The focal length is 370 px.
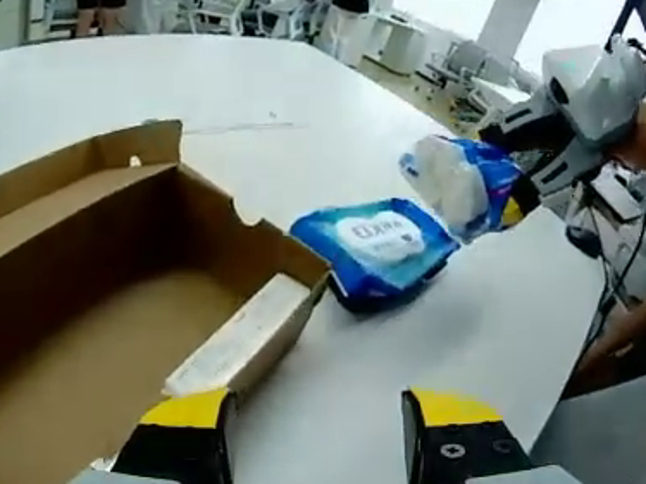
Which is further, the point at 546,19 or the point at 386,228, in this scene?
the point at 546,19

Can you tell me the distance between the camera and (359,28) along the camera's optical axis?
347.8 centimetres

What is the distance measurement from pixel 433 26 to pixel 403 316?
5300 mm

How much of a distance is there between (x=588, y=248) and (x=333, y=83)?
70.5 centimetres

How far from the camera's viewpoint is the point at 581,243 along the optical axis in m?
0.611

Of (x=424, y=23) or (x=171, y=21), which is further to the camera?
(x=424, y=23)

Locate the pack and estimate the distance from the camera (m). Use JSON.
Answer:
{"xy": [469, 181], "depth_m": 0.250}

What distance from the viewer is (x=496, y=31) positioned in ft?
12.983

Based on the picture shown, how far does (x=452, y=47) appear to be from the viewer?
4.129 m

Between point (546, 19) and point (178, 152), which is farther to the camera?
point (546, 19)

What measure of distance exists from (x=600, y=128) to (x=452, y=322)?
0.794 feet

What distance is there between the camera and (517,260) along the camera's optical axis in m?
0.494

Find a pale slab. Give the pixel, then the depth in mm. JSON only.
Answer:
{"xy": [247, 333], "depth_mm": 211}

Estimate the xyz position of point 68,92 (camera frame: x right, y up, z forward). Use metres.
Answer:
(-0.445, 0.257, 0.479)

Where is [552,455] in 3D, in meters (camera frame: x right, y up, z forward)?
(0.230, -0.217, 0.265)

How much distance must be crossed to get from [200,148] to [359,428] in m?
0.388

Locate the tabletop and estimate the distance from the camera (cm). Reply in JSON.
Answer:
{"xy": [328, 417], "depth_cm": 25.0}

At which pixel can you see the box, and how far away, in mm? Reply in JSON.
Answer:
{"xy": [43, 297], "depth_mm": 203}

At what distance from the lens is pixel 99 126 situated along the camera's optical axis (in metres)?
0.432

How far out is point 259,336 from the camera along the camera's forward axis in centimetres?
21.0

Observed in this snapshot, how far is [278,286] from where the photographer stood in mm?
246
